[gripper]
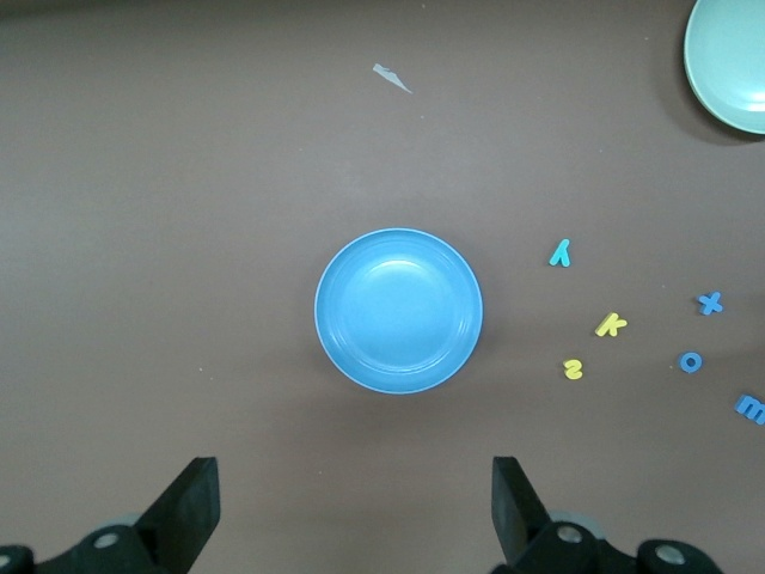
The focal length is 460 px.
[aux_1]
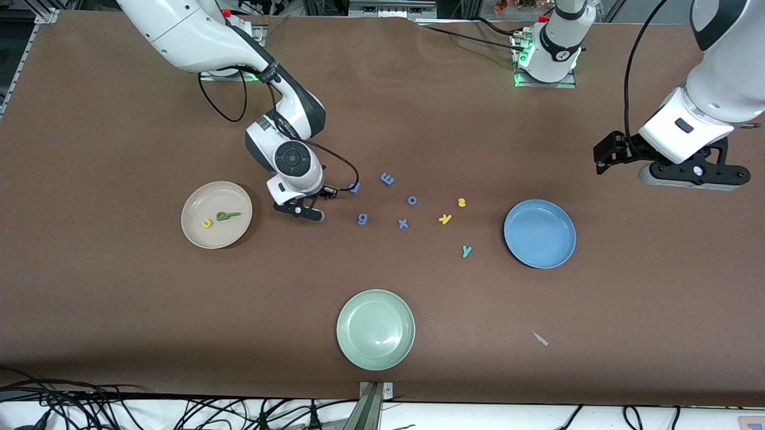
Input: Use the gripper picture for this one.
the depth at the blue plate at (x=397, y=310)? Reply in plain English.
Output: 56.5 centimetres, roughly.
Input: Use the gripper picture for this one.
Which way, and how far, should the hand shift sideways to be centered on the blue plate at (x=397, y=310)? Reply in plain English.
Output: Close to 2.3 centimetres right.
